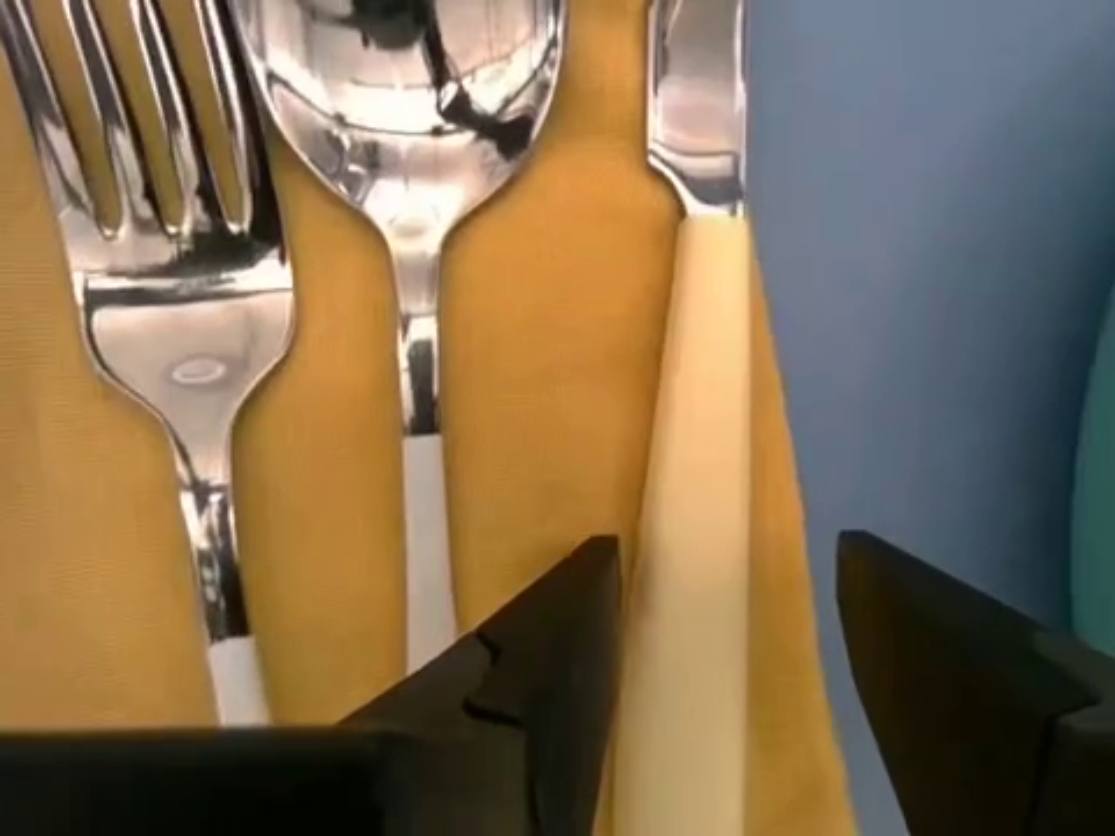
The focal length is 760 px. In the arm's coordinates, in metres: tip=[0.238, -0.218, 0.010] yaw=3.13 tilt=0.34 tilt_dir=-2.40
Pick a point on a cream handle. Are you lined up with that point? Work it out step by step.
Cream handle: at (693, 467)
Spot straight below the gripper: (721, 557)
Error right in the image ≈ -0.005 m
Error up in the image ≈ 0.013 m
Image right, in the arm's axes = (cos(yaw), sin(yaw)) = (cos(3.13), sin(3.13)) = (-1.000, 0.012)
Image up, in the arm's axes = (-sin(yaw), cos(yaw)) = (-0.012, -1.000)
Move = error right × image right + error up × image up = -0.005 × (-1.000, 0.012) + 0.013 × (-0.012, -1.000) = (0.005, -0.013) m
Goal = tip + move = (0.238, -0.218) + (0.005, -0.013) = (0.243, -0.231) m
Distance to move = √(0.005² + (-0.013)²) = 0.014 m
Lined up (within 0.02 m)? 0.014 < 0.02, so yes
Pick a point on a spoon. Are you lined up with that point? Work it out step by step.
Spoon: at (403, 140)
Spot straight below the gripper: (721, 557)
Error right in the image ≈ -0.043 m
Error up in the image ≈ 0.059 m
Image right, in the arm's axes = (cos(yaw), sin(yaw)) = (cos(3.13), sin(3.13)) = (-1.000, 0.012)
Image up, in the arm's axes = (-sin(yaw), cos(yaw)) = (-0.012, -1.000)
Move = error right × image right + error up × image up = -0.043 × (-1.000, 0.012) + 0.059 × (-0.012, -1.000) = (0.042, -0.060) m
Goal = tip + move = (0.238, -0.218) + (0.042, -0.060) = (0.280, -0.278) m
Distance to move = √(0.042² + (-0.060)²) = 0.073 m
Lined up (within 0.02 m)? 0.073 ≥ 0.02, so no
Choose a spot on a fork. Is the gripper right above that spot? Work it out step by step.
Fork: at (170, 279)
Spot straight below the gripper: (721, 557)
Error right in the image ≈ -0.073 m
Error up in the image ≈ 0.040 m
Image right, in the arm's axes = (cos(yaw), sin(yaw)) = (cos(3.13), sin(3.13)) = (-1.000, 0.012)
Image up, in the arm's axes = (-sin(yaw), cos(yaw)) = (-0.012, -1.000)
Move = error right × image right + error up × image up = -0.073 × (-1.000, 0.012) + 0.040 × (-0.012, -1.000) = (0.073, -0.041) m
Goal = tip + move = (0.238, -0.218) + (0.073, -0.041) = (0.311, -0.259) m
Distance to move = √(0.073² + (-0.041)²) = 0.084 m
Lined up (within 0.02 m)? 0.084 ≥ 0.02, so no
